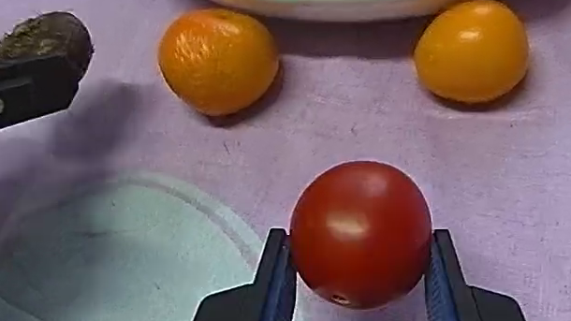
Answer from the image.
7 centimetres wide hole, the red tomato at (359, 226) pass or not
yes
